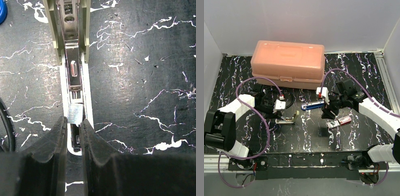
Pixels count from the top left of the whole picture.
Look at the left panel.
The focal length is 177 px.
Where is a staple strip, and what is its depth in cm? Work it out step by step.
Pixel: (75, 114)
Endpoints: (74, 123), (77, 103)
Apparent span = sqrt((77 - 74)**2 + (123 - 103)**2) = 20 px
Physical span ~ 1.8 cm
Depth = focal length * physical span / apparent span = 177 * 1.8 / 20 = 15.9 cm
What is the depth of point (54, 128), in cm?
11.6
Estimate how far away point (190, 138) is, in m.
0.19
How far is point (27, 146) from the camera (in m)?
0.19
